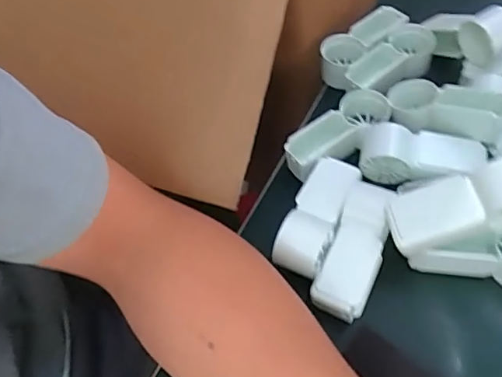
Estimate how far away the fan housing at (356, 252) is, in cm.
34.4
